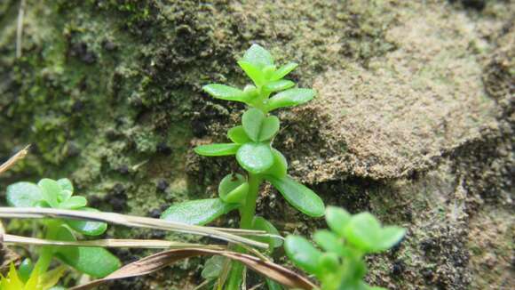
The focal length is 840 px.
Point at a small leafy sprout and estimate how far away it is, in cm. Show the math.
Position in the image: (64, 226)
Endpoints: (25, 181), (105, 275)
Size in pixels = sqrt((105 - 25)^2 + (275 - 181)^2) = 123 px
Actual size: about 2.4 cm
Depth = focal length * actual size / size in pixels = 840 * 2.4 / 123 = 16.4 cm
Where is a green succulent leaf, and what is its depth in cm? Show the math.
Position in the image: (197, 211)
Endpoints: (161, 215), (237, 206)
Size in pixels = sqrt((237 - 161)^2 + (215 - 206)^2) = 77 px
Actual size: about 1.5 cm
Depth = focal length * actual size / size in pixels = 840 * 1.5 / 77 = 16.4 cm
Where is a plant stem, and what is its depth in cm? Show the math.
Position in the image: (249, 202)
Endpoints: (244, 228), (256, 175)
Size in pixels = sqrt((256 - 244)^2 + (228 - 175)^2) = 54 px
Actual size: about 1.0 cm
Depth = focal length * actual size / size in pixels = 840 * 1.0 / 54 = 15.6 cm
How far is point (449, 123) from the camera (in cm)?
18.2
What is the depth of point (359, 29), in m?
0.19
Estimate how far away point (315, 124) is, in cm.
17.5
